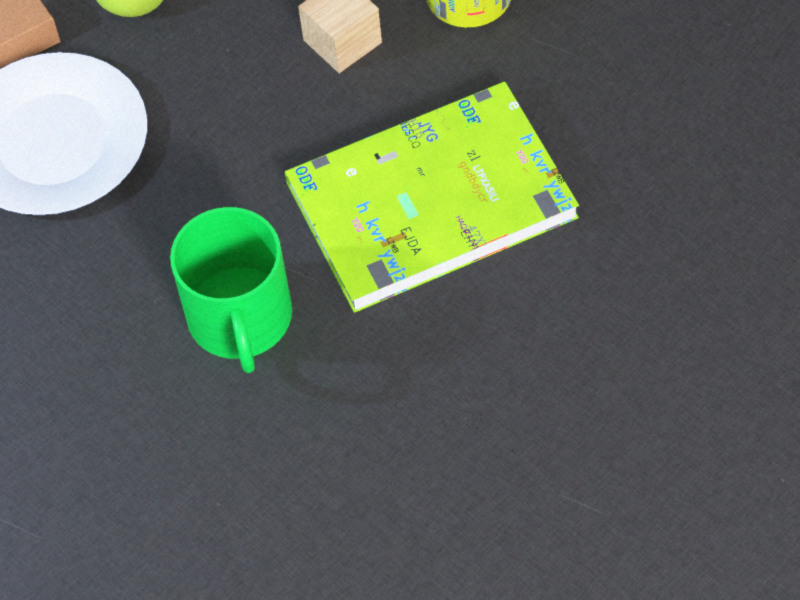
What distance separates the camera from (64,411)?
182.8 cm

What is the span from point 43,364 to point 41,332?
3.0 centimetres

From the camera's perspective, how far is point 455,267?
6.149ft

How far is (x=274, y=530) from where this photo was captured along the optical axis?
5.790ft

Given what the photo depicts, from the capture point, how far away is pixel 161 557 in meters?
1.758

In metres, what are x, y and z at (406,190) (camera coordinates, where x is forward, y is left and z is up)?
(1.892, -0.005, 0.092)

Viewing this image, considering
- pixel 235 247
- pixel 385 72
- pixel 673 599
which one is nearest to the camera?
pixel 673 599

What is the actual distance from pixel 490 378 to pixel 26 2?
1.793 feet

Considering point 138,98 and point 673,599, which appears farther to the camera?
point 138,98

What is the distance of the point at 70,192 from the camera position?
6.302ft

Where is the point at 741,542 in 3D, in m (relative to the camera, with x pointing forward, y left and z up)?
(1.738, -0.263, -0.187)

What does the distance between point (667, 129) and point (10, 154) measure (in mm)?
566

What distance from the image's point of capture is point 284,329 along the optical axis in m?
1.849

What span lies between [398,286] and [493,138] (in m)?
0.159

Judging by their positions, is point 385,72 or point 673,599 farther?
point 385,72

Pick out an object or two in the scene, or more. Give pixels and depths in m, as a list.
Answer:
- plate (65, 132): 1.961 m
- cube (340, 29): 1.944 m

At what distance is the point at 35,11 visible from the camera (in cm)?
198.9

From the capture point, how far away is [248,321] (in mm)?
1796
